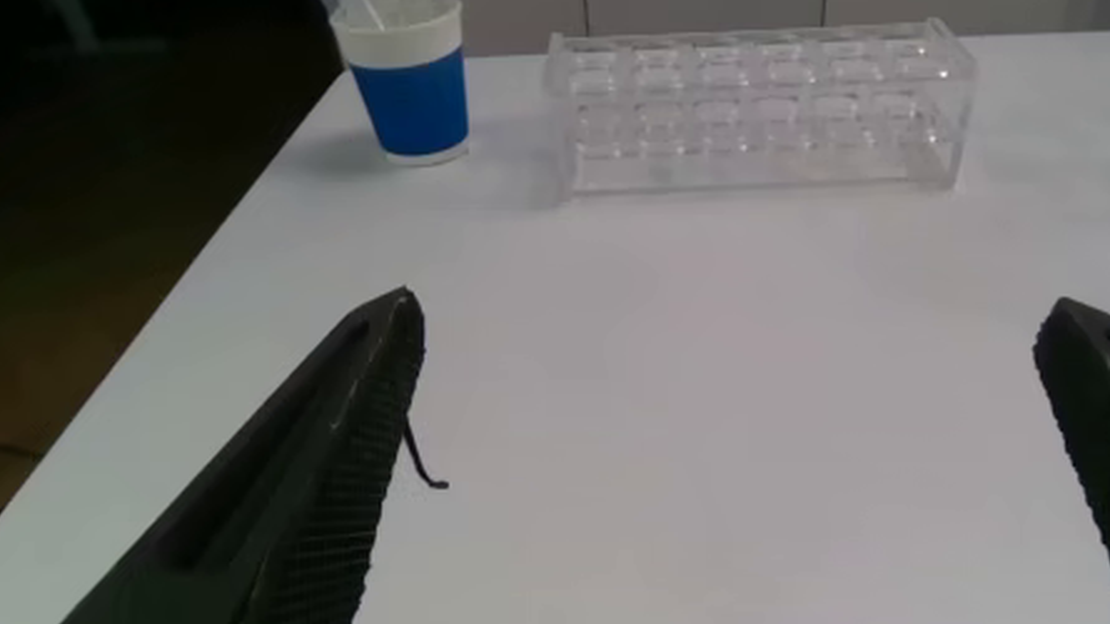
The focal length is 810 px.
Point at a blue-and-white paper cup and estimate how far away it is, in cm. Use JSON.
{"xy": [405, 61], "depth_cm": 47.4}
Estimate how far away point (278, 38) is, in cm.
289.5
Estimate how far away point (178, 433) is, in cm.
34.9
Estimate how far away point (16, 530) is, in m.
0.312
